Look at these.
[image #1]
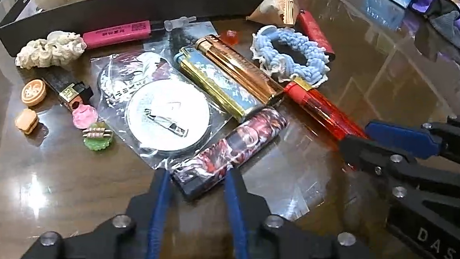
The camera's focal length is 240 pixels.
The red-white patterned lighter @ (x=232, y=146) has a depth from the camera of five inches.
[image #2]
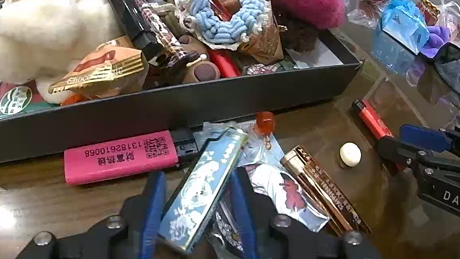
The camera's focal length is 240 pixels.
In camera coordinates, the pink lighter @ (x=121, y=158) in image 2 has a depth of five inches.
